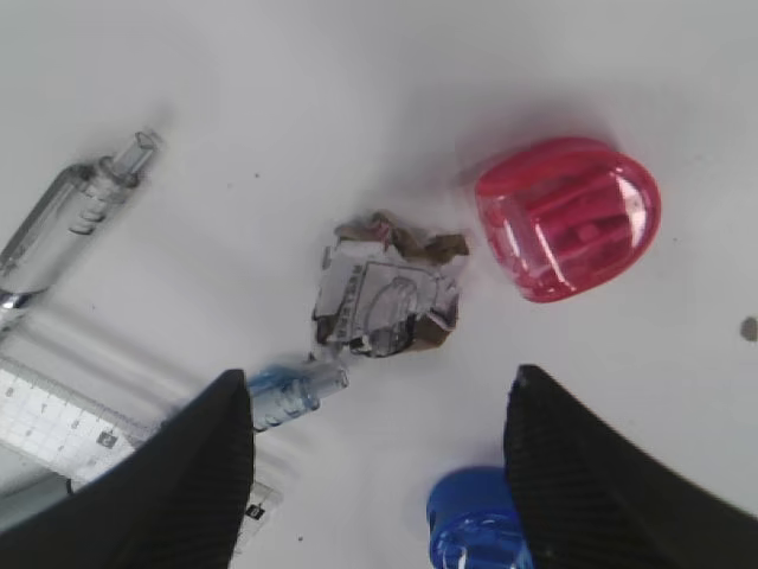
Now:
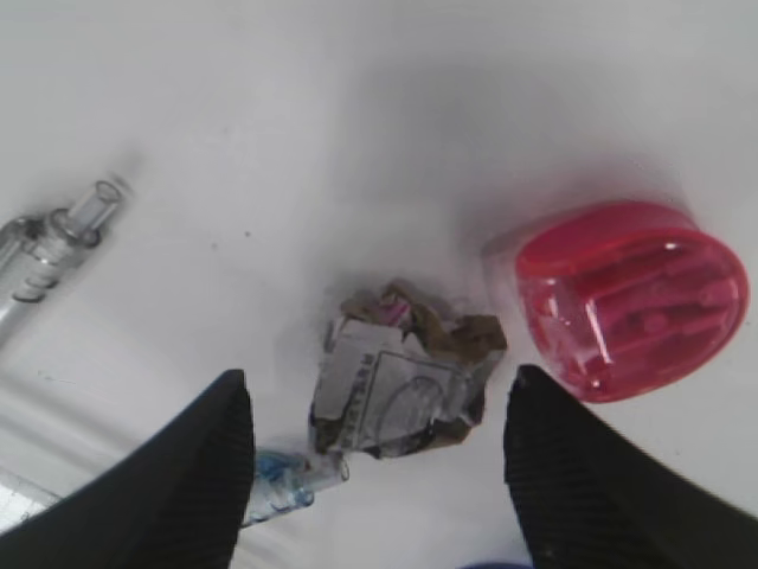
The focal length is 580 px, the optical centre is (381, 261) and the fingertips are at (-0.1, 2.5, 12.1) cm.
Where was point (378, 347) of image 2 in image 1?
[365, 259]
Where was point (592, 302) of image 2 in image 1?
[537, 217]
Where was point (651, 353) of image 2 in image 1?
[587, 258]
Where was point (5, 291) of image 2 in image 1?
[62, 225]
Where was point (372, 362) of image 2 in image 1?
[361, 270]
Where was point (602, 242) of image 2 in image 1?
[542, 166]
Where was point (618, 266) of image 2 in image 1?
[555, 185]
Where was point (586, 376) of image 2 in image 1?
[536, 279]
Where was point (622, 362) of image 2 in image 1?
[564, 267]
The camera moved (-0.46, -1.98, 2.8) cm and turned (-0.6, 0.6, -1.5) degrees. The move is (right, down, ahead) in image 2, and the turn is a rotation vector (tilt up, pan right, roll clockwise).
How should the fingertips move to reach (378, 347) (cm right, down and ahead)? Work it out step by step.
In image 1: (365, 259)
Lens distortion: small
Corrected for the turn = (365, 259) rotated by (0.6, -0.6, 1.5) degrees = (359, 252)
Parallax in y = 252 - 347 = -95 px
Pixels from centre = 252 - 261 = -9 px
Depth = (focal length * move down - pixels from centre * move ahead) / parallax = (580 * (-1.98) - (-9) * 2.8) / (-95) = (-1148.4 - (-25.2)) / (-95) = -1123.2 / (-95) = 11.8 cm
Right of the camera = (x - centre x) * depth / focal length = (378 - 381) * 11.8 / 580 = -0.1 cm
Down from the camera = (y - centre y) * depth / focal length = (347 - 261) * 11.8 / 580 = 1.7 cm
From the fingertips = (right, down, depth) - fingertips = (-0.1, 1.7, 11.8) - (-0.1, 2.5, 12.1) = (0.0, -0.8, -0.3) cm
Is that point where the fingertips would close? yes
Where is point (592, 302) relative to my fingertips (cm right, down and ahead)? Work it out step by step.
In image 1: (537, 217)
Lens distortion: small
Corrected for the turn = (537, 217) rotated by (0.6, -0.6, 1.5) degrees = (532, 215)
Parallax in y = 215 - 302 = -87 px
Pixels from centre = 215 - 261 = -46 px
Depth = (focal length * move down - pixels from centre * move ahead) / parallax = (580 * (-1.98) - (-46) * 2.8) / (-87) = (-1148.4 - (-128.8)) / (-87) = -1019.6 / (-87) = 11.7 cm
Right of the camera = (x - centre x) * depth / focal length = (592 - 381) * 11.7 / 580 = 4.3 cm
Down from the camera = (y - centre y) * depth / focal length = (302 - 261) * 11.7 / 580 = 0.8 cm
From the fingertips = (right, down, depth) - fingertips = (4.3, 0.8, 11.7) - (-0.1, 2.5, 12.1) = (4.4, -1.7, -0.4) cm
Is that point where the fingertips would close? maybe
